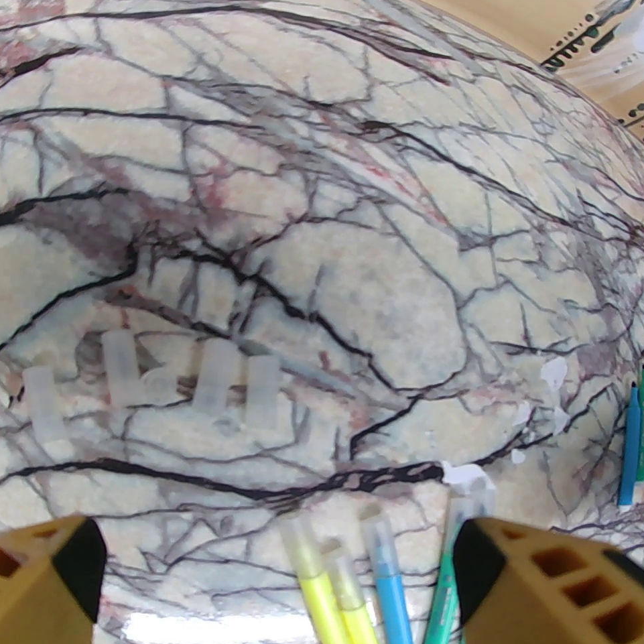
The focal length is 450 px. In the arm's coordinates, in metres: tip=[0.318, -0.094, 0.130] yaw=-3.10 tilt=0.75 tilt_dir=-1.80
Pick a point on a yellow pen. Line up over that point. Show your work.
Yellow pen: at (297, 536)
Where the gripper would land: (197, 481)
Offset right in the image ≈ 0.048 m
Offset up in the image ≈ -0.028 m
Image right, in the arm's axes = (cos(yaw), sin(yaw)) = (cos(-3.10), sin(-3.10)) = (-0.999, -0.042)
Image up, in the arm's axes = (-sin(yaw), cos(yaw)) = (0.042, -0.999)
Move = offset right × image right + offset up × image up = 0.048 × (-0.999, -0.042) + (-0.028) × (0.042, -0.999) = (-0.049, 0.026) m
Goal = tip + move = (0.318, -0.094) + (-0.049, 0.026) = (0.269, -0.068) m
Length of the move = √((-0.049)² + 0.026²) = 0.055 m
Lined up already (within 0.02 m)? 0.055 ≥ 0.02, so no
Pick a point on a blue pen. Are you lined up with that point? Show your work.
Blue pen: at (378, 533)
Where the gripper would land: (197, 481)
Offset right in the image ≈ 0.093 m
Offset up in the image ≈ -0.032 m
Image right, in the arm's axes = (cos(yaw), sin(yaw)) = (cos(-3.10), sin(-3.10)) = (-0.999, -0.042)
Image up, in the arm's axes = (-sin(yaw), cos(yaw)) = (0.042, -0.999)
Move = offset right × image right + offset up × image up = 0.093 × (-0.999, -0.042) + (-0.032) × (0.042, -0.999) = (-0.094, 0.028) m
Goal = tip + move = (0.318, -0.094) + (-0.094, 0.028) = (0.224, -0.066) m
Length of the move = √((-0.094)² + 0.028²) = 0.098 m
Lined up (within 0.02 m)? 0.098 ≥ 0.02, so no
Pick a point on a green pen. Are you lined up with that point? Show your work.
Green pen: at (462, 507)
Where the gripper would land: (197, 481)
Offset right in the image ≈ 0.157 m
Offset up in the image ≈ -0.028 m
Image right, in the arm's axes = (cos(yaw), sin(yaw)) = (cos(-3.10), sin(-3.10)) = (-0.999, -0.042)
Image up, in the arm's axes = (-sin(yaw), cos(yaw)) = (0.042, -0.999)
Move = offset right × image right + offset up × image up = 0.157 × (-0.999, -0.042) + (-0.028) × (0.042, -0.999) = (-0.158, 0.021) m
Goal = tip + move = (0.318, -0.094) + (-0.158, 0.021) = (0.160, -0.073) m
Length of the move = √((-0.158)² + 0.021²) = 0.159 m
Lined up (within 0.02 m)? 0.159 ≥ 0.02, so no
